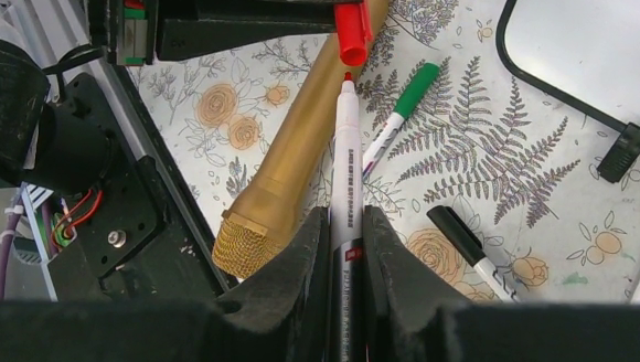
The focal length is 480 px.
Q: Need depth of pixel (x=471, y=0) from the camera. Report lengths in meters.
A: 0.328
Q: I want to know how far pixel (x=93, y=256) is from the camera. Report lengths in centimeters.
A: 39.0
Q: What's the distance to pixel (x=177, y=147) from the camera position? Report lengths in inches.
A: 15.7
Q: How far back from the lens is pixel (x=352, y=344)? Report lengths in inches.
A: 4.1
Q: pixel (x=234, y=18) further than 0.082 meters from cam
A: yes
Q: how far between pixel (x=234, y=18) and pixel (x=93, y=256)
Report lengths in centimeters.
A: 27.9
